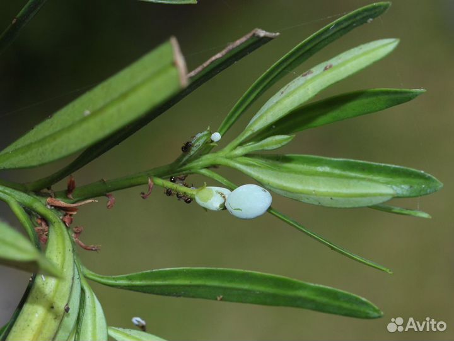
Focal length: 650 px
what is distance of the withered brown flower part at <67, 205> to the camera
[inches]
5.1 inches
Give me a length estimate for the narrow green leaf at <241, 288>. [inches]
2.3 inches
If you measured straight from the unripe green fruit at <248, 201> to the narrow green leaf at <241, 288> with a ruler, what would you get (inches)?
0.7 inches
